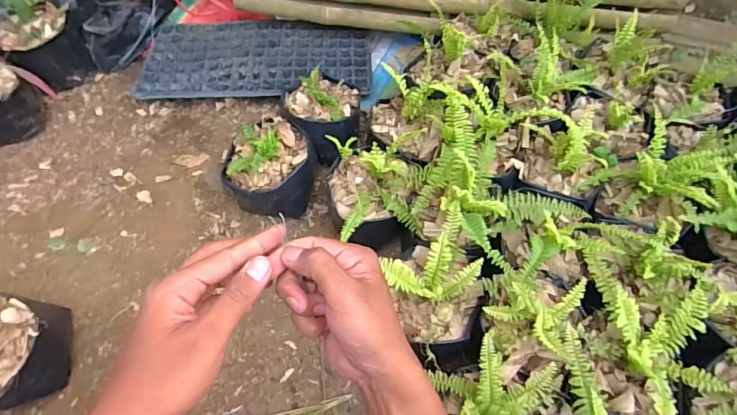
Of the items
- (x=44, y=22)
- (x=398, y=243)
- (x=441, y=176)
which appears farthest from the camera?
(x=44, y=22)

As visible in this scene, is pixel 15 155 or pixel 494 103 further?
pixel 15 155

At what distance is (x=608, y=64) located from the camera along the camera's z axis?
878mm

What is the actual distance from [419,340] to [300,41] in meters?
0.803

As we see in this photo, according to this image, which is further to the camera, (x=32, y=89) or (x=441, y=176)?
(x=32, y=89)

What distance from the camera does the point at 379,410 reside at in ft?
1.098

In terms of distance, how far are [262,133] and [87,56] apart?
591 millimetres

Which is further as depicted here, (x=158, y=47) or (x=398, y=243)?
(x=158, y=47)

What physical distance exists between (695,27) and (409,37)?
2.488ft

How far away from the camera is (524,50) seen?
3.023 ft

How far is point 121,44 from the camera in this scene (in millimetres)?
1099

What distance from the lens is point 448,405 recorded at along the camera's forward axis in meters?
0.554

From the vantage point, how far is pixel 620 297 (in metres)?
0.552

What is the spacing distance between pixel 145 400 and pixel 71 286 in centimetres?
63.0

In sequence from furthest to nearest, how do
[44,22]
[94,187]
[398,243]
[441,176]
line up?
[44,22] > [94,187] > [398,243] > [441,176]

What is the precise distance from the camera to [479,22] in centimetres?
93.7

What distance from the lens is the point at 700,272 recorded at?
62.9cm

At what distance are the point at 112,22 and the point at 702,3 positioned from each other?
1.560 meters

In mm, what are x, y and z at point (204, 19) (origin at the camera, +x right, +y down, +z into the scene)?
(-455, -521, 1228)

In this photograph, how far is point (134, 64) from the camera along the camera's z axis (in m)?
1.116

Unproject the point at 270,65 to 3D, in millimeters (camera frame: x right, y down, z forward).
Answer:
(-232, -336, 1049)

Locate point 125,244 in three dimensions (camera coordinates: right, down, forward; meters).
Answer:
(-0.448, 0.069, 0.817)

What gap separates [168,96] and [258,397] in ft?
2.284
